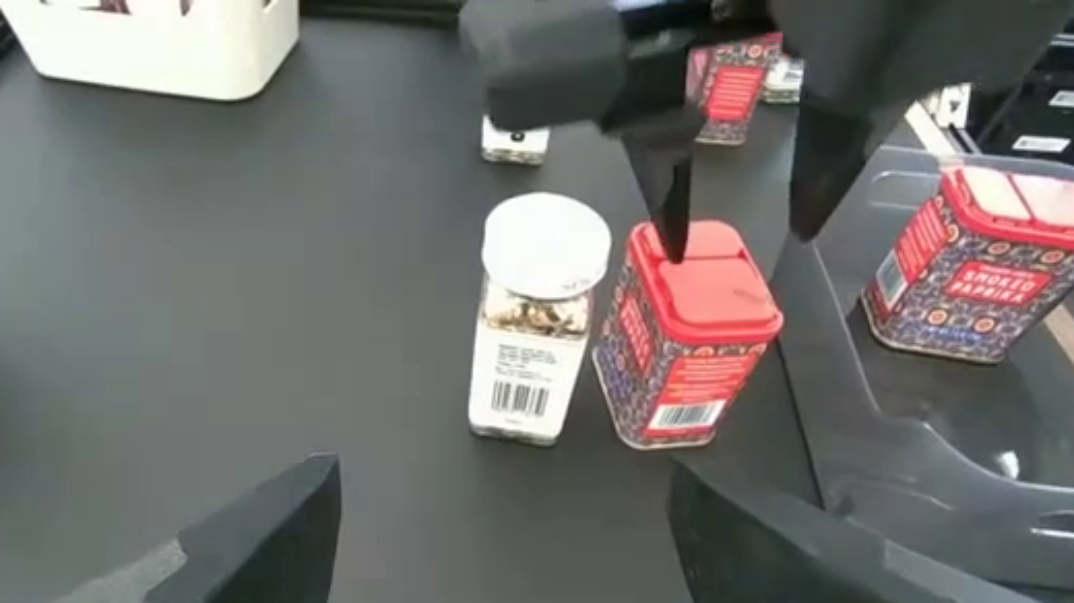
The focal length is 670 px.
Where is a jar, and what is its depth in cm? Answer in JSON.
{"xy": [548, 236], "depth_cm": 24.0}
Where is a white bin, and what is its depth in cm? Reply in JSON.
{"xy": [209, 52], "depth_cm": 45.1}
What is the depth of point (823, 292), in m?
0.305
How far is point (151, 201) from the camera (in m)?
0.410
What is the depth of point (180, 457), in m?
0.298
